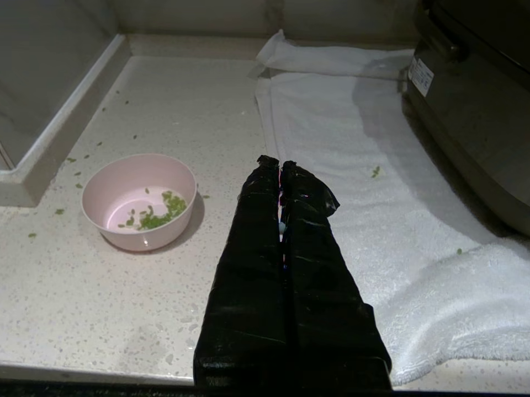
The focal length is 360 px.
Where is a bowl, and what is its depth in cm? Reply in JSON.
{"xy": [127, 186], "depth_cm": 42.3}
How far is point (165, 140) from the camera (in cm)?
51.3
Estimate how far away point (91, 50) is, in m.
0.574
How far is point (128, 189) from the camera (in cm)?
42.5
